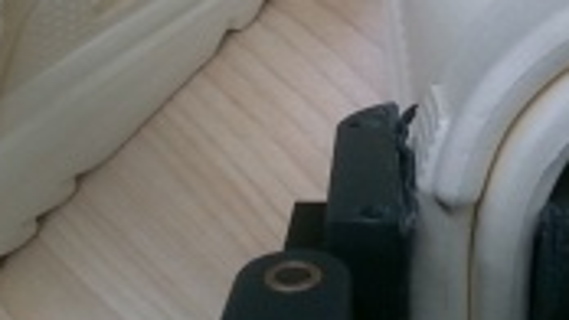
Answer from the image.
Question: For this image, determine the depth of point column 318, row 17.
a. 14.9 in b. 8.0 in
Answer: b

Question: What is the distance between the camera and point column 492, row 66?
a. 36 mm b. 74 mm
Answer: b

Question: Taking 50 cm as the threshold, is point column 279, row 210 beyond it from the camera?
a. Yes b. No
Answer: b

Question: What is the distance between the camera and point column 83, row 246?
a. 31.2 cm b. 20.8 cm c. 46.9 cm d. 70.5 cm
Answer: b

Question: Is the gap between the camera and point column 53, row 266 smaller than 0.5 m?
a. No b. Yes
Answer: b

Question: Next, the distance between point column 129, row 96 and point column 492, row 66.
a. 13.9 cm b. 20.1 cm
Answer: a

